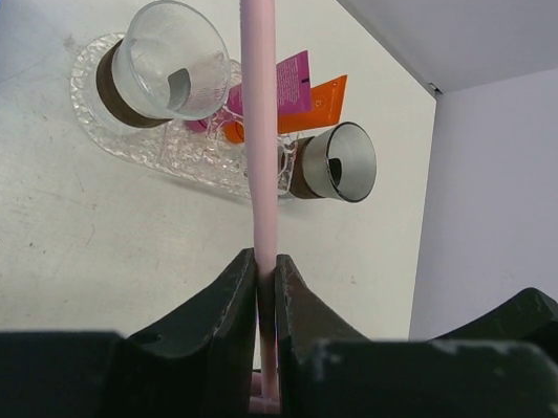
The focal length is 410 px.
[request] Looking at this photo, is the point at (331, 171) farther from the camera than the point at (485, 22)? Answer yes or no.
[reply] no
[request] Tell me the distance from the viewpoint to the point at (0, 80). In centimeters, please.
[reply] Depth: 30.7 centimetres.
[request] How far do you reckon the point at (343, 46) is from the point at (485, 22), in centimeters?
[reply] 23.6 centimetres
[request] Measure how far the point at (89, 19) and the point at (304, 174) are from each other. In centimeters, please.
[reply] roughly 24.0 centimetres
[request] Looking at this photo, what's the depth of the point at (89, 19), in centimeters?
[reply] Depth: 35.3 centimetres.
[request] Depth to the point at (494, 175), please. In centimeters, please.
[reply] 72.4 centimetres or so.
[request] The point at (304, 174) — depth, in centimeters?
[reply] Around 42.4 centimetres.
